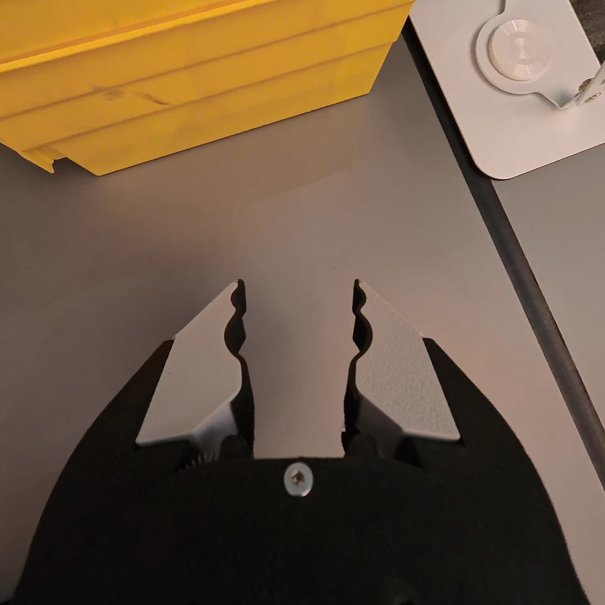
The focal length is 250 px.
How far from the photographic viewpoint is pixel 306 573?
0.039 m

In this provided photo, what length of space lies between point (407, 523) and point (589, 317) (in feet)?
1.058

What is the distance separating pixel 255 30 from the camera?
15.0 centimetres

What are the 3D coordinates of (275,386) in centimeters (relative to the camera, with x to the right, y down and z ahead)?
(-2.3, 7.3, 22.1)

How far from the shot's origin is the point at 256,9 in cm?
14.0

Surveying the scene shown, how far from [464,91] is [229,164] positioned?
9.46 inches

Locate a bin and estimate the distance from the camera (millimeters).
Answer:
(196, 82), 169 millimeters

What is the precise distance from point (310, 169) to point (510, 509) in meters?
0.254

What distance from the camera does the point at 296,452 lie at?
217mm

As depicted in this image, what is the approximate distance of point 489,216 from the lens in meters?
0.244

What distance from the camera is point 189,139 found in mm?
220

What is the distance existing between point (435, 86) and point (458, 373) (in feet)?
1.006

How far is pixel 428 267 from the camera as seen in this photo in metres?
0.237

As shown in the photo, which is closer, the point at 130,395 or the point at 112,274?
the point at 130,395

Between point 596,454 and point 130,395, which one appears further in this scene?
point 596,454

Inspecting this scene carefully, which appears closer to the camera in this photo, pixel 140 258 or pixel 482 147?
pixel 140 258

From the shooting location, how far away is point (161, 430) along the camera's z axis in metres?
0.063

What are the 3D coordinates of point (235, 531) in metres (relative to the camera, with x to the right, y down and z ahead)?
(-0.012, 0.039, 0.044)
